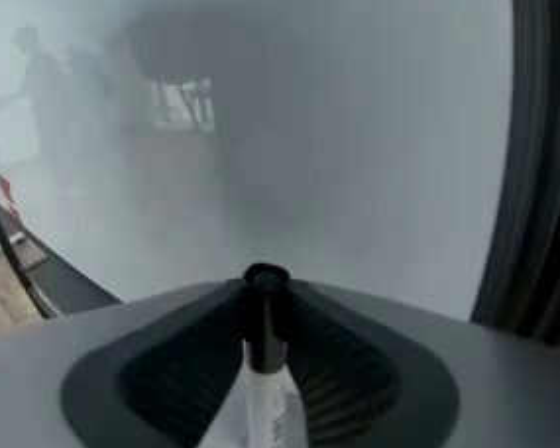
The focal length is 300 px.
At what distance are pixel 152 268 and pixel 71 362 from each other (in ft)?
0.573

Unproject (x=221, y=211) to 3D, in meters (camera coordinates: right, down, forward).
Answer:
(-0.030, -0.006, 0.151)

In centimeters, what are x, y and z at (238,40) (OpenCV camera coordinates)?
(-1.5, -6.8, 9.5)

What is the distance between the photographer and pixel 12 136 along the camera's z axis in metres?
0.269

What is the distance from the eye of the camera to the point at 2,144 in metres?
0.305

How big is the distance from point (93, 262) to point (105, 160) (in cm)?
16.0

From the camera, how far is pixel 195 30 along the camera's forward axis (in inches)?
3.93

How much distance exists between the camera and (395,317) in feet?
0.279

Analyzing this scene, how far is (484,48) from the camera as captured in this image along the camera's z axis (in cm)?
6.6

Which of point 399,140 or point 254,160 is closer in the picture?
point 399,140

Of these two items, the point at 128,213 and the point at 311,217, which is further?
the point at 128,213

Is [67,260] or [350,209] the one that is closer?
[350,209]

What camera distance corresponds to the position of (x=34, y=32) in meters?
0.153

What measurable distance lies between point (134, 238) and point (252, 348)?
13.9 cm

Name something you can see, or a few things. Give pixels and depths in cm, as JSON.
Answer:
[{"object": "whiteboard marker", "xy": [264, 399], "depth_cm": 13.5}]

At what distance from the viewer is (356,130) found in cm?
9.7

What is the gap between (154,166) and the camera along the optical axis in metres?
0.158

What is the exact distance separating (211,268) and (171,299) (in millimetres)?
87
